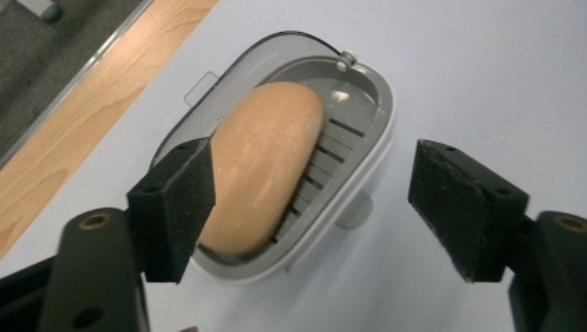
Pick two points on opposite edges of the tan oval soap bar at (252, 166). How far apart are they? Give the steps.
Actual span ≈ 9.6 cm
Endpoints: (215, 250), (289, 84)
Span in pixels = √((289 − 215)² + (250 − 84)²) = 182 px
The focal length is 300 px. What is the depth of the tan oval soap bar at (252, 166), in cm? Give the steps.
Depth = focal length × actual span / span in pixels = 300 × 9.6 / 182 = 15.8 cm
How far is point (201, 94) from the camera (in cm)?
21.3
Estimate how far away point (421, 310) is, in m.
0.174
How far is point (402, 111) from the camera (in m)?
0.203
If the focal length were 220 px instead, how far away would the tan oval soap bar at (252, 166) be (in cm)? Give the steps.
Depth = focal length × actual span / span in pixels = 220 × 9.6 / 182 = 11.6 cm
